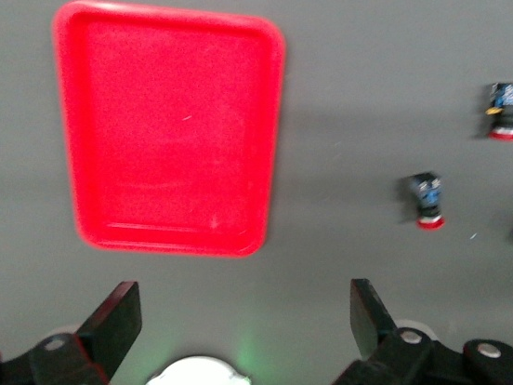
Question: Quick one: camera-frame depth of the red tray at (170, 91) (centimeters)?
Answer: 47.0 cm

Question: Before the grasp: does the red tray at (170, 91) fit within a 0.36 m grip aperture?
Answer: yes

